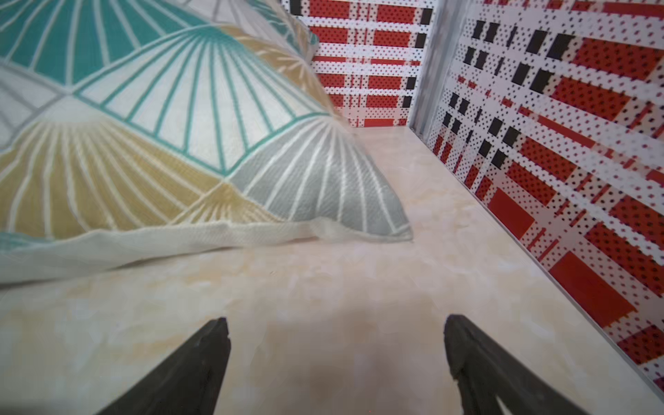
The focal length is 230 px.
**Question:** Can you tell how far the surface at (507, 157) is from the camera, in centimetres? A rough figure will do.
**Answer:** It's about 33 cm away.

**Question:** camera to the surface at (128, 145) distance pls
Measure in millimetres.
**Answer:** 114 mm, roughly.

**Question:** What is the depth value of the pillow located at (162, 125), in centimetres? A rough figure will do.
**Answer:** 12 cm, roughly.

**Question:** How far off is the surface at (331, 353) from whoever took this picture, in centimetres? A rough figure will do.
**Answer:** It's 17 cm away.

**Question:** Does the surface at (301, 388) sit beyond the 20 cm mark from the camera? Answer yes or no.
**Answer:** no

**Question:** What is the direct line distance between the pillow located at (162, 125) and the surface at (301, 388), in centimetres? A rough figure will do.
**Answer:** approx 17 cm

